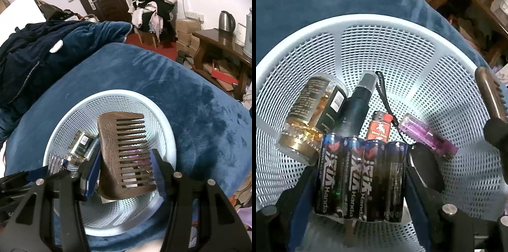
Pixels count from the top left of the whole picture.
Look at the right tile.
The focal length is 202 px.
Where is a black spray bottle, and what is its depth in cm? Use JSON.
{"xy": [356, 112], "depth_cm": 20.9}
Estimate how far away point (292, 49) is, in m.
0.168
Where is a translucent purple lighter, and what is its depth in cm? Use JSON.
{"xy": [428, 137], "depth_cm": 22.5}
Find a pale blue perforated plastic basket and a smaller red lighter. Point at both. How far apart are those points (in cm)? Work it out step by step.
Pale blue perforated plastic basket: pixel (396, 40), depth ≈ 21.9 cm
Smaller red lighter: pixel (379, 127), depth ≈ 21.4 cm
Gap in the image plane ≈ 10.2 cm
Depth gap = 21.9 − 21.4 = 0.5 cm
Distance = √(gap in the image plane² + depth gap²) = √(10.2² + 0.5²) = 10.2 cm
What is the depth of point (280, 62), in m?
0.163
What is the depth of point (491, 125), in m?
0.121
